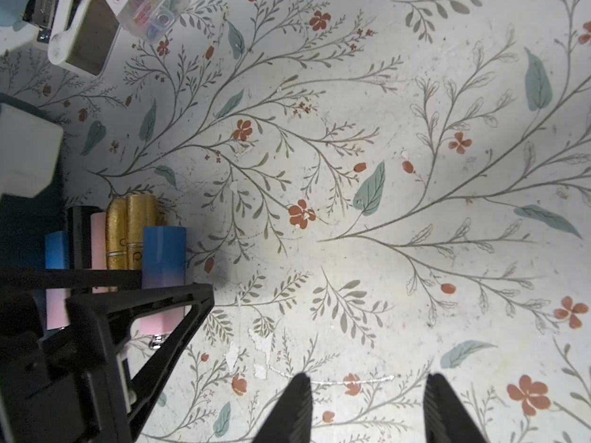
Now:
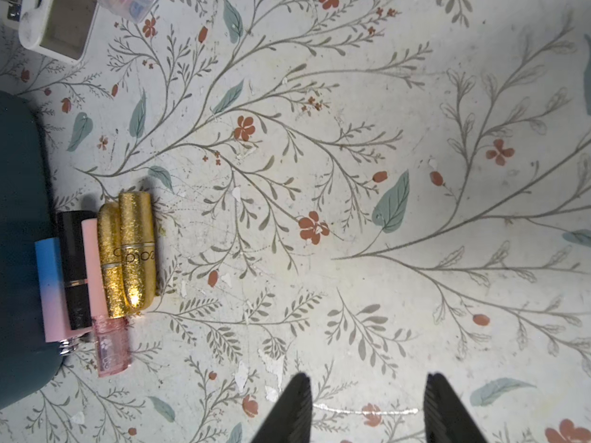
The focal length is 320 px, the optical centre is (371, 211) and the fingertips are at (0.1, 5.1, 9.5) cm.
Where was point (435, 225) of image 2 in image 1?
[407, 207]
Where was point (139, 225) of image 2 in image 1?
[143, 218]
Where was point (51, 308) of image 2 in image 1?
[55, 296]
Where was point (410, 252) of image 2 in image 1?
[386, 231]
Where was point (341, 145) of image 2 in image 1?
[326, 141]
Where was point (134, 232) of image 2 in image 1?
[138, 225]
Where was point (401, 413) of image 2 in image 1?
[379, 381]
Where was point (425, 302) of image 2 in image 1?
[400, 275]
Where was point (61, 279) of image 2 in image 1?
[66, 268]
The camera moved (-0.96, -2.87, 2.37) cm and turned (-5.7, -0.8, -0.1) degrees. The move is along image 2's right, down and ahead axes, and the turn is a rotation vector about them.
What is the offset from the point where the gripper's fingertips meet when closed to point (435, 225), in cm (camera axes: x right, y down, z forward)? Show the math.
Same point in image 1: (407, 207)
Lens distortion: small
Corrected for the turn = (407, 207) rotated by (5.7, 0.8, 0.1) degrees = (412, 175)
Disparity in y = 175 - 225 = -50 px
Pixels from centre = 175 - 211 = -36 px
Depth = (focal length * move down - pixels from centre * move ahead) / disparity = (320 * (-2.87) - (-36) * 2.37) / (-50) = (-918.4 - (-85.32)) / (-50) = -833.08 / (-50) = 16.7 cm
Right of the camera = (x - centre x) * depth / focal length = (435 - 371) * 16.7 / 320 = 3.3 cm
Down from the camera = (y - centre y) * depth / focal length = (225 - 211) * 16.7 / 320 = 0.7 cm
Offset = (right, down, depth) - fingertips = (3.3, 0.7, 16.7) - (0.1, 5.1, 9.5) = (3.2, -4.4, 7.2) cm
Between the fingers? no
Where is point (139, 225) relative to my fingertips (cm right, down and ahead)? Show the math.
Same point in image 1: (143, 218)
Lens distortion: small
Corrected for the turn = (143, 218) rotated by (5.7, 0.8, 0.1) degrees = (149, 186)
Disparity in y = 186 - 225 = -39 px
Pixels from centre = 186 - 211 = -25 px
Depth = (focal length * move down - pixels from centre * move ahead) / disparity = (320 * (-2.87) - (-25) * 2.37) / (-39) = (-918.4 - (-59.25)) / (-39) = -859.15 / (-39) = 22.0 cm
Right of the camera = (x - centre x) * depth / focal length = (139 - 371) * 22.0 / 320 = -15.9 cm
Down from the camera = (y - centre y) * depth / focal length = (225 - 211) * 22.0 / 320 = 1.0 cm
Offset = (right, down, depth) - fingertips = (-15.9, 1.0, 22.0) - (0.1, 5.1, 9.5) = (-16.0, -4.1, 12.5) cm
Between the fingers? no
